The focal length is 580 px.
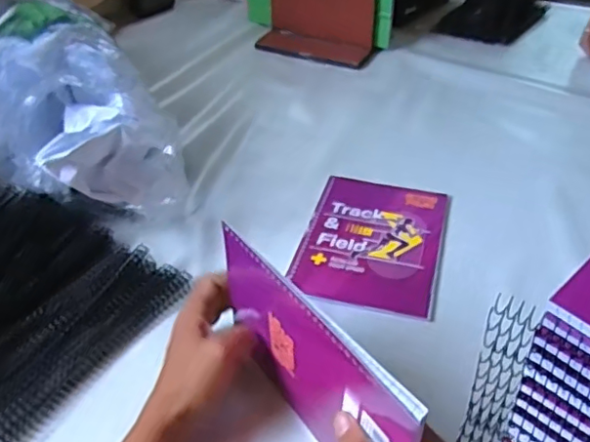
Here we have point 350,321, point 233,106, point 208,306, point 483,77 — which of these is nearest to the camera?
point 208,306

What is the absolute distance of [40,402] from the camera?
19.23 inches

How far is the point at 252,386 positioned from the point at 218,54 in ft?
2.18

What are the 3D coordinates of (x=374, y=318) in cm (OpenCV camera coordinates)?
(7.5, 9.1, 53.9)

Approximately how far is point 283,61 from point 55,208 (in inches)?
19.69

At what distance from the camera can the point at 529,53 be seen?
0.99 meters

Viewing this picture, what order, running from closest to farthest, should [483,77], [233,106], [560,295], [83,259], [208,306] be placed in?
1. [560,295]
2. [208,306]
3. [83,259]
4. [233,106]
5. [483,77]

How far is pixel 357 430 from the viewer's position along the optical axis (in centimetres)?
36.7

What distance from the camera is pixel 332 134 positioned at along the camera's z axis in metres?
0.84

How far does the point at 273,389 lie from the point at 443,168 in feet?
1.41

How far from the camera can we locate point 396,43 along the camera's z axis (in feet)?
3.30

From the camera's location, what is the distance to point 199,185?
72.6 centimetres

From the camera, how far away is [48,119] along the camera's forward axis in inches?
24.44

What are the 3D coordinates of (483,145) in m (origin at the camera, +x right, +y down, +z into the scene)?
(0.273, -0.109, 0.812)

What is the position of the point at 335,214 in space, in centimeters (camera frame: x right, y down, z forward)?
(4.7, -0.8, 65.6)

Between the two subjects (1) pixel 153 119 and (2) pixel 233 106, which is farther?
(2) pixel 233 106

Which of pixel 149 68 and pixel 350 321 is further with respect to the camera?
pixel 149 68

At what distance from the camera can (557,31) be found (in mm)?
1014

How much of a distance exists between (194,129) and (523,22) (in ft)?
2.12

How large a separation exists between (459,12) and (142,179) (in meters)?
0.75

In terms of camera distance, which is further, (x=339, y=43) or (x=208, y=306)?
(x=339, y=43)

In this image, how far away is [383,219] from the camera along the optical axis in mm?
650

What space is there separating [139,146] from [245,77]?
0.42 metres
